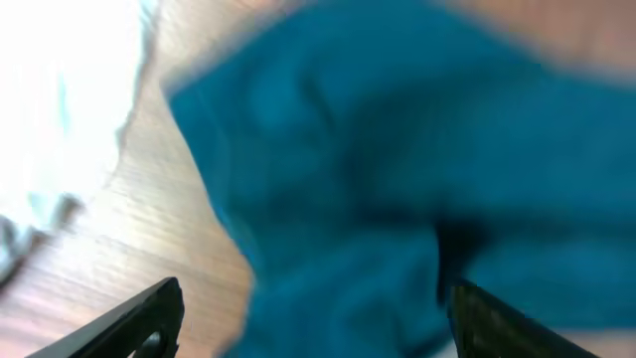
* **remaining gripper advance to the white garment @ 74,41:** 84 mm
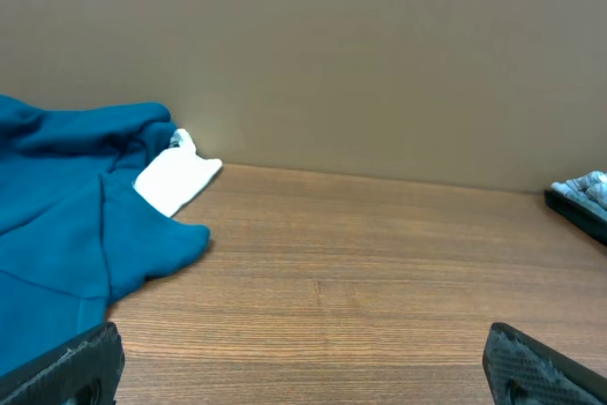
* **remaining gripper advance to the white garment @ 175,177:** 385 mm
